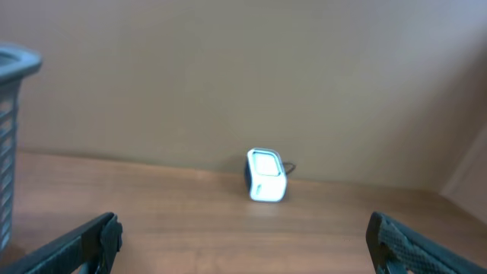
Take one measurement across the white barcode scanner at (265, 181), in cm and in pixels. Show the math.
True size ≈ 14.6 cm
Opposite edges: (265, 148), (265, 201)
Size in pixels = 201 - 148 = 53 px
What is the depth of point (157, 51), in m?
0.565
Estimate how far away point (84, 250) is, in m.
0.075
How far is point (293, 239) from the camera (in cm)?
52.3
